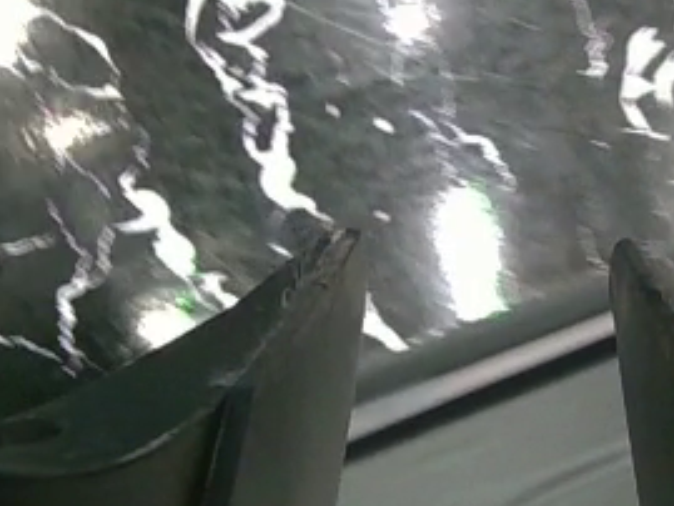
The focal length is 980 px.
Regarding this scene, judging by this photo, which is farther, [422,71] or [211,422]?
[422,71]

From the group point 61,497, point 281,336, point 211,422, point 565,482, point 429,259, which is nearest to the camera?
point 61,497

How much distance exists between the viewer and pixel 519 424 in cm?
35.0

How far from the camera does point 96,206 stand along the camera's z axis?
0.849 feet

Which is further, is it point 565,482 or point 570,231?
point 565,482

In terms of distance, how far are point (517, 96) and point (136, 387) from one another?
19.4 centimetres

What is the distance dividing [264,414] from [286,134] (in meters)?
0.17

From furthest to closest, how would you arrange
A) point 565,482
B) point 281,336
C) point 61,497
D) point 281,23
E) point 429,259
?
point 565,482, point 429,259, point 281,23, point 281,336, point 61,497

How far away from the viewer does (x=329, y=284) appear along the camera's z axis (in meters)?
0.12

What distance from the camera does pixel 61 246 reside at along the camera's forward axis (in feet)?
0.87

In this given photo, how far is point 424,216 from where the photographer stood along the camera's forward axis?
0.933 ft

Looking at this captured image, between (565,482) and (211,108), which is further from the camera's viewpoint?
(565,482)

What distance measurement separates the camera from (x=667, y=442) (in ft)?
0.35

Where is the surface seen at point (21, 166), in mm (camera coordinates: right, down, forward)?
(-74, -21, 247)

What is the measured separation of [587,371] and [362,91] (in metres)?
0.15

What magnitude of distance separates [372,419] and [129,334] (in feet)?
0.30

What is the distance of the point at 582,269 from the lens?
31.3 cm

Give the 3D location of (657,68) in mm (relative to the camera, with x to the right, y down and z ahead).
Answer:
(93, -53, 270)

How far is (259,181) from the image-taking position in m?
0.27

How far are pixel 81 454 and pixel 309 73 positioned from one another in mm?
187

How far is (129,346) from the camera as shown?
0.29m

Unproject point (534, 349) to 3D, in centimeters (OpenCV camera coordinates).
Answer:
(6.8, 3.3, 33.3)

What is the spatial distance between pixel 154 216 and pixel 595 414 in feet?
0.60
